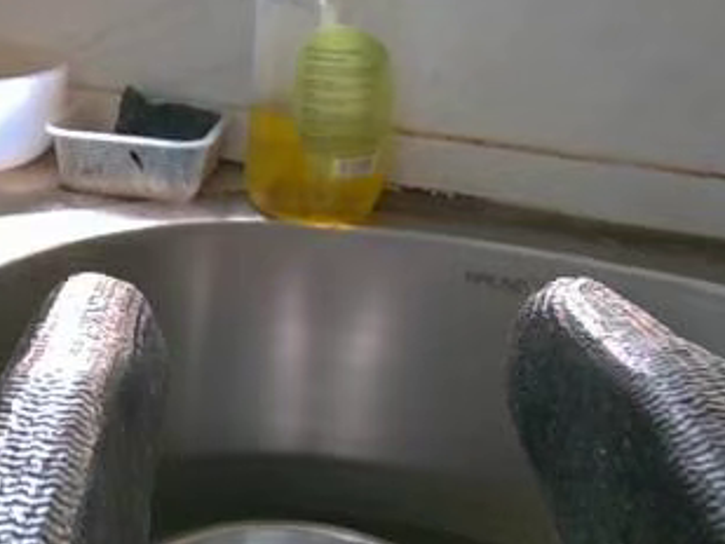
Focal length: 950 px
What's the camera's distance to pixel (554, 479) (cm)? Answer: 9.5 centimetres.
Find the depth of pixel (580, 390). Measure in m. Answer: 0.088 metres.
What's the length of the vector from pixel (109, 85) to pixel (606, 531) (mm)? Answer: 499 millimetres.
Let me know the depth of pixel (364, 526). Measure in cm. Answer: 49.4 centimetres.
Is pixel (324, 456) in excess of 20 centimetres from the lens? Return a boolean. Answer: True
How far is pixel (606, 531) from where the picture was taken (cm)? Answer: 8.2 centimetres.
